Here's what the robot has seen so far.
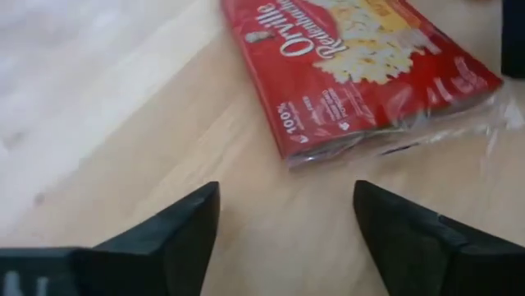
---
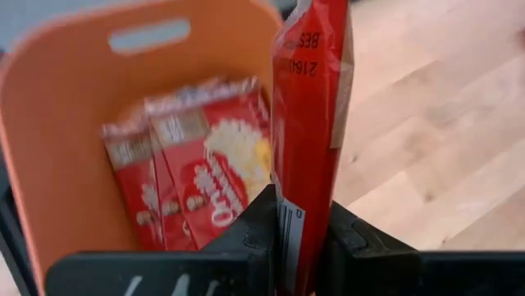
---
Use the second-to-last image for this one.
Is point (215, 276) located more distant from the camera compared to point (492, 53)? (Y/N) N.
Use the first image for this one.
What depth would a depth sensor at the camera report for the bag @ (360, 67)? ~131 millimetres.
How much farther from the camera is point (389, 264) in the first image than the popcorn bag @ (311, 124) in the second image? 23 millimetres.
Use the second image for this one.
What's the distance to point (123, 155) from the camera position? ~243 millimetres.
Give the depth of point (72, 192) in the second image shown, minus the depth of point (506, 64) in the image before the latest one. 60 millimetres.
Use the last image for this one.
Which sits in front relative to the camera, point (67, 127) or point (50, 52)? Point (50, 52).
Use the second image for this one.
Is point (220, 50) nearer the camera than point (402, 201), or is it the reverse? Point (220, 50).
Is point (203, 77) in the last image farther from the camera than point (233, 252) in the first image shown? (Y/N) Y.
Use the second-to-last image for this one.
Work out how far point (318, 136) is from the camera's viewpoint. ~116 millimetres.
